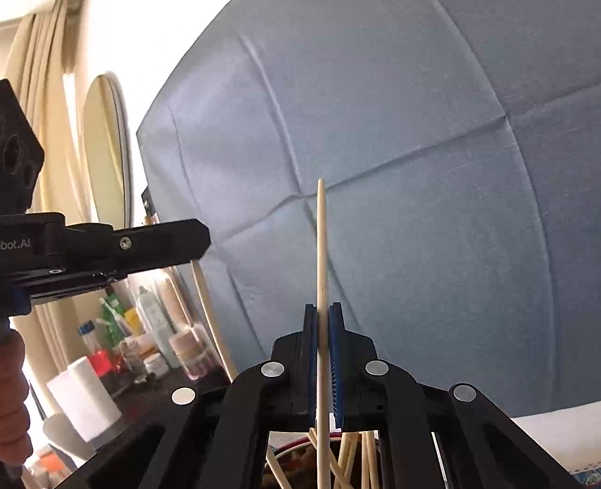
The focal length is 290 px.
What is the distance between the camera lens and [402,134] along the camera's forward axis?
216 millimetres

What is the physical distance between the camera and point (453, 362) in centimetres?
24.3

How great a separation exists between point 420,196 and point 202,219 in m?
0.331

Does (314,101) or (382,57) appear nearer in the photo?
(382,57)

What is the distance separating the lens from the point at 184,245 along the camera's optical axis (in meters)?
0.122

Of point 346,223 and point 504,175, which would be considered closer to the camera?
point 504,175

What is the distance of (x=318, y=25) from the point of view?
0.741 ft

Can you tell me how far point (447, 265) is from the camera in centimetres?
22.3

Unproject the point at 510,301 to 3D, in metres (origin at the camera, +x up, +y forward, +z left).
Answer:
(-0.049, 0.193, -0.177)

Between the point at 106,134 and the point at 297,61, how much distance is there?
65.5cm

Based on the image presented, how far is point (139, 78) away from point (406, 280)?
63.8 centimetres

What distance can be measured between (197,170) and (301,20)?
0.861ft

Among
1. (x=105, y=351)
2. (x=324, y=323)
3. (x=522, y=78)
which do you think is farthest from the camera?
(x=105, y=351)

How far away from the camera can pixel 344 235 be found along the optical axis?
0.279 metres

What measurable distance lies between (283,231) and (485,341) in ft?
0.806

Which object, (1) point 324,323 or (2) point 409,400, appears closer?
(2) point 409,400

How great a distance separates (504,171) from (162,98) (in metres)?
0.526

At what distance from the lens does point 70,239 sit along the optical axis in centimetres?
7.7

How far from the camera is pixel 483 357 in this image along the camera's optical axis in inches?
8.68

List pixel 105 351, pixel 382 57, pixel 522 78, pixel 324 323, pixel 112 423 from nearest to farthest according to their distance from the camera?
pixel 324 323, pixel 522 78, pixel 382 57, pixel 112 423, pixel 105 351

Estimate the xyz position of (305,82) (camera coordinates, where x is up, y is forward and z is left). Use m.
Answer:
(0.162, 0.257, -0.004)

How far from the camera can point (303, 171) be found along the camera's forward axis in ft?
0.949

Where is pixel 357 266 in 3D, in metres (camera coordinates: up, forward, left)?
(-0.022, 0.281, -0.056)
